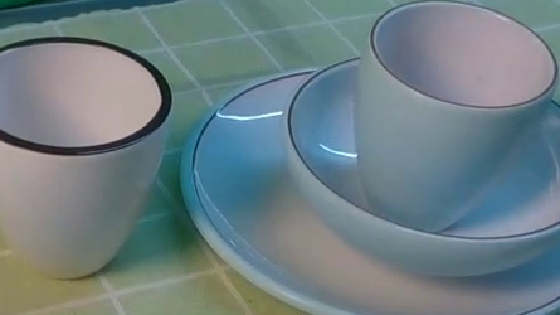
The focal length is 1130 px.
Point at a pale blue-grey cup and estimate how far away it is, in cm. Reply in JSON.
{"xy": [446, 111], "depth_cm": 40.7}
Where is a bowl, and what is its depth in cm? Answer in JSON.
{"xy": [509, 223], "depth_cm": 45.9}
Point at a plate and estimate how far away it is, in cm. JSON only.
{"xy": [259, 223], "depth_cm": 47.4}
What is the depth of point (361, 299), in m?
0.446
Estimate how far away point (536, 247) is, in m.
0.433
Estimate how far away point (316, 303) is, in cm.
43.0
